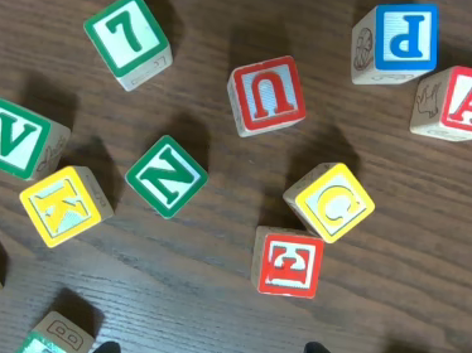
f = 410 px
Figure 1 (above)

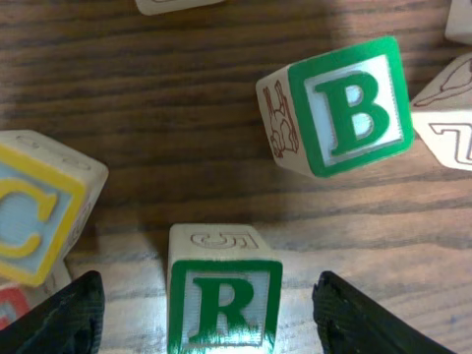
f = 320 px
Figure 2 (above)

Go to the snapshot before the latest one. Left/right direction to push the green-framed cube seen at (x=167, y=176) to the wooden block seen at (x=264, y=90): right.
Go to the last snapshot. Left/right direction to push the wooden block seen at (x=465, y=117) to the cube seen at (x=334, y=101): left.
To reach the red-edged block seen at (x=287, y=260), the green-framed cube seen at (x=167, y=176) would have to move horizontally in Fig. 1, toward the right.
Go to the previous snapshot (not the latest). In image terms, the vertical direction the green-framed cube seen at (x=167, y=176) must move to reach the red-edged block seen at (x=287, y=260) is down.
